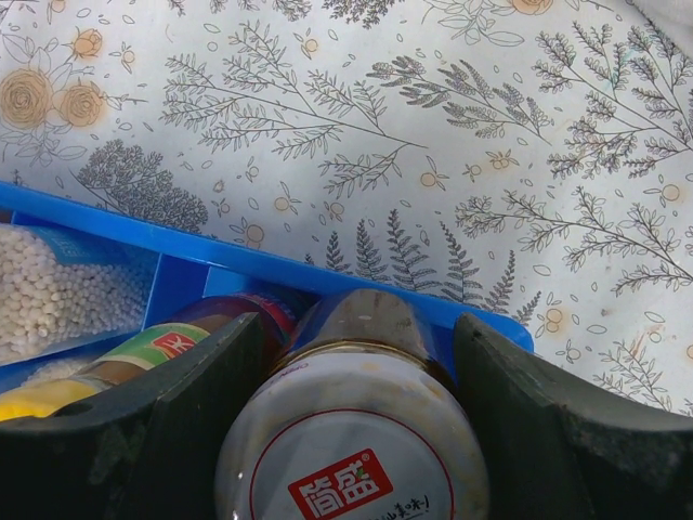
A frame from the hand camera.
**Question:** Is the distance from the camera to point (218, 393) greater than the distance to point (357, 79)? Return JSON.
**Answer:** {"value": false}

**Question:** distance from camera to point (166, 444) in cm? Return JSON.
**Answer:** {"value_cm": 7.9}

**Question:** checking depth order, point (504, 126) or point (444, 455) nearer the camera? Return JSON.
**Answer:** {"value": "point (444, 455)"}

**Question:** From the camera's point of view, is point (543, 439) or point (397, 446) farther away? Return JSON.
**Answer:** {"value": "point (397, 446)"}

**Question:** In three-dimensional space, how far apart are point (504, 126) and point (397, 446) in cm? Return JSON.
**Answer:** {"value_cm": 22.1}

